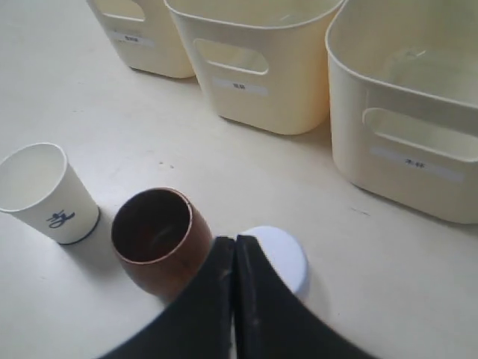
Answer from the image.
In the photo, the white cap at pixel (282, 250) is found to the right of the gripper.
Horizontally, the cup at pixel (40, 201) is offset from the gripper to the left.
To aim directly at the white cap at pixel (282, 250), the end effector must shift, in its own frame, down.
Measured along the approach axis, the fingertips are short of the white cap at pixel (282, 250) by 4.4 cm.
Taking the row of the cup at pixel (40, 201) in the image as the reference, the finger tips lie below it.
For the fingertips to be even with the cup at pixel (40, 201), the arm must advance 18.1 cm.
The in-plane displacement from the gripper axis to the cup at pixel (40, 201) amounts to 16.3 cm left and 6.6 cm down.
